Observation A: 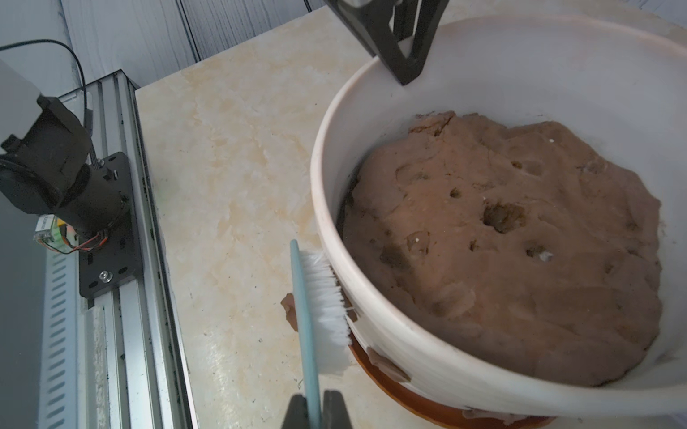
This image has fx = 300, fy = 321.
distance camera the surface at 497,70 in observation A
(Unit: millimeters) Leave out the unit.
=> 213
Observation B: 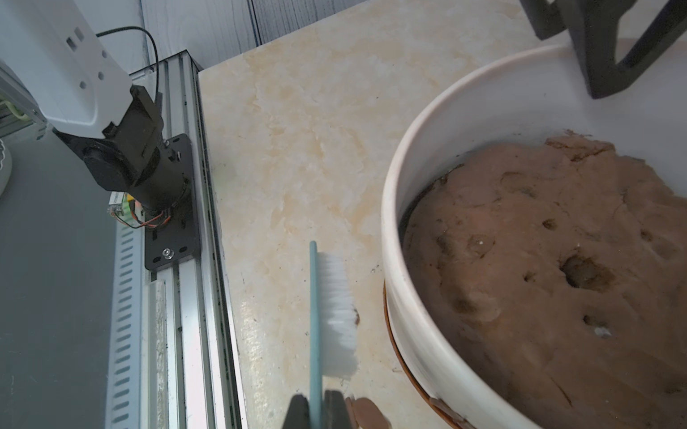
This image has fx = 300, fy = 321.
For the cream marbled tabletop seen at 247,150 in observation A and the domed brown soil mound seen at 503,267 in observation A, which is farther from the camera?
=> cream marbled tabletop
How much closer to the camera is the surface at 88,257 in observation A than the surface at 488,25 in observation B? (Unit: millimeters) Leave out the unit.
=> 125
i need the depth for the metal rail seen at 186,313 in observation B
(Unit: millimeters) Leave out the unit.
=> 319
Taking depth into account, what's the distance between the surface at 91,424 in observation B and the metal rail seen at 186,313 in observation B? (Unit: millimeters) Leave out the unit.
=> 134
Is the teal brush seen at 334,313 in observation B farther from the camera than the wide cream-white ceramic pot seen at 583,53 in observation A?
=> nope
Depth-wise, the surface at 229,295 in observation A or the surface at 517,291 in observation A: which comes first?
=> surface at 517,291 in observation A
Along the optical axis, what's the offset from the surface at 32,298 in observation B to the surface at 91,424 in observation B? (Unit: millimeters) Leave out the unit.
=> -73
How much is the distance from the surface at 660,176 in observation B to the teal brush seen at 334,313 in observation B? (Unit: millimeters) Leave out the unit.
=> 224
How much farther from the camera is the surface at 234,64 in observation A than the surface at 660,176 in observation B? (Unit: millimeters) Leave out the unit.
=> 280
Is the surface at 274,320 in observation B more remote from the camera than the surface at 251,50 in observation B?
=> nope
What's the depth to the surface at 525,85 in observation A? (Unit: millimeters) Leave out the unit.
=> 215
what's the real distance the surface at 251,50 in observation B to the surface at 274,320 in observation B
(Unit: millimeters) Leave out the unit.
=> 439
